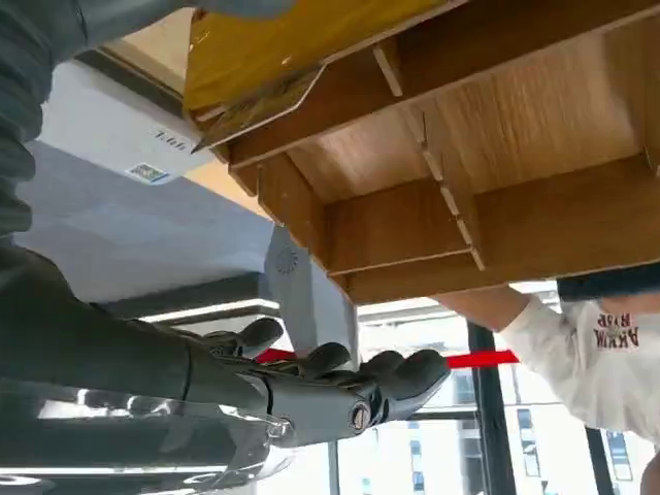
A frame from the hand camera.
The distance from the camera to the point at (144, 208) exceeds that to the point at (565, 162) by 6.8 feet.
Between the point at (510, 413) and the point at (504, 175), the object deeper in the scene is the point at (510, 413).
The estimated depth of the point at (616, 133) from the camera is 0.8 feet.
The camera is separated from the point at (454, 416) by 11.0 feet.
